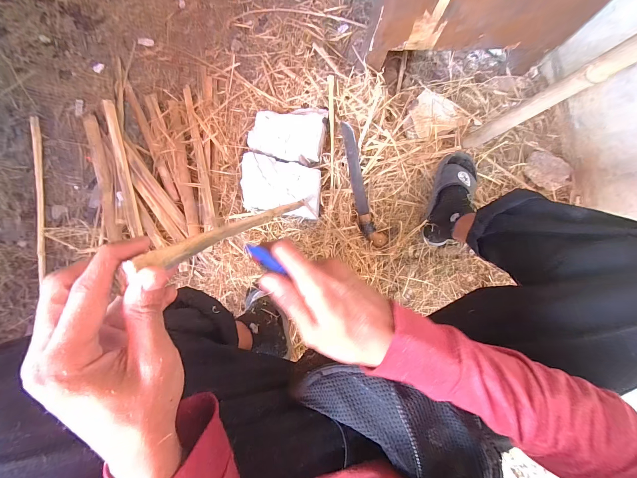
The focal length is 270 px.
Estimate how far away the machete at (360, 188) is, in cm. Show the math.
Endpoints: (341, 122), (380, 248)
Physical size ~ 34.0 cm
Size in the image = sqrt((380 - 341)**2 + (248 - 122)**2) = 132 px
Depth = focal length * physical size / size in the image = 270 * 34.0 / 132 = 69.5 cm
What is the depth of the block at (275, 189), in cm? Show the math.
Endpoints: (240, 185), (320, 185)
Physical size ~ 20.6 cm
Size in the image = 320 - 240 = 80 px
Depth = focal length * physical size / size in the image = 270 * 20.6 / 80 = 69.5 cm
